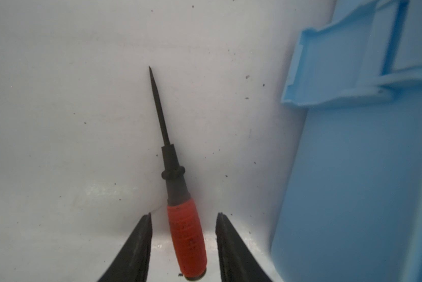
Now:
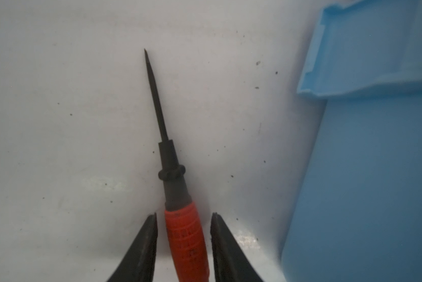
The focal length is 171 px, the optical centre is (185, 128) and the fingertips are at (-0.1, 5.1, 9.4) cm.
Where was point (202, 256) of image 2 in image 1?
[199, 245]
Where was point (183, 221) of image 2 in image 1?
[183, 214]
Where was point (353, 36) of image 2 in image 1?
[325, 55]
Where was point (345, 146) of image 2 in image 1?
[320, 148]
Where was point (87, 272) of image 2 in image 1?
[96, 256]
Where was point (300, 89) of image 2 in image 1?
[283, 99]
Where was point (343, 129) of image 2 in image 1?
[319, 134]
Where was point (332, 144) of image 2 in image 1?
[311, 147]
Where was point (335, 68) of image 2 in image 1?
[311, 81]
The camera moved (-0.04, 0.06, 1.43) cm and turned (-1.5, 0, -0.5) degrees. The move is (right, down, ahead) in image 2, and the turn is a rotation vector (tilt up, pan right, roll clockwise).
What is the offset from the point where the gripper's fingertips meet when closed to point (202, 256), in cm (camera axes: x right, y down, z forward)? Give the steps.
Match in image 1: (199, 245)
Lens distortion: small, but non-square pixels can throw off triangulation
Estimated depth ≈ 8.7 cm
Right of the camera ≈ 0.9 cm
Down from the camera ≈ 6.1 cm
Offset = (right, down, depth) − fingertips = (0.9, 6.1, 8.7) − (-0.1, 5.1, 9.4) = (1.0, 1.0, -0.7) cm
If I closed now, would that point be between the fingertips? yes
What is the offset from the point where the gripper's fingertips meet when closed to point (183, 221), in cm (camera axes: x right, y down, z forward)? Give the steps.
Match in image 1: (183, 214)
Lens distortion: small
Without the rotation = (183, 214) rotated by (1.5, 0, 0.5) degrees = (182, 208)
Disparity in y = 208 − 221 = -13 px
Pixels from centre = 208 − 128 = 80 px
Depth = (focal length × move down − pixels from centre × move ahead) ÷ disparity = (171 × 0.06 − 80 × 1.43) ÷ (-13) = (10.26 − 114.4) ÷ (-13) = -104.14 ÷ (-13) = 8.0 cm
Right of the camera ≈ -0.1 cm
Down from the camera ≈ 4.1 cm
Offset = (right, down, depth) − fingertips = (-0.1, 4.1, 8.0) − (-0.1, 5.1, 9.4) = (0.0, -1.0, -1.4) cm
If I closed now, would that point be between the fingertips? maybe
